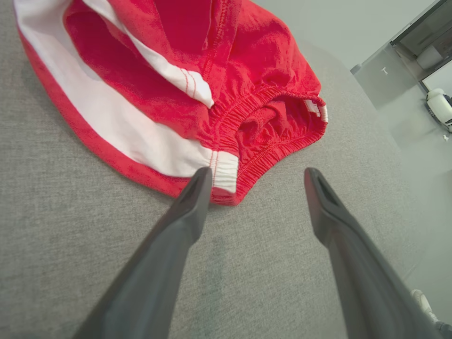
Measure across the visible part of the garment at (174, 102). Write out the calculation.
True size ≈ 22.8 cm
Edge pixels: (53, 102), (324, 102)
Size in pixels = 324 − 53 = 271 px
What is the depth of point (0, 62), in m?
0.129
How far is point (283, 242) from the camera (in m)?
0.194
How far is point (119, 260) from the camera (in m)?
0.123
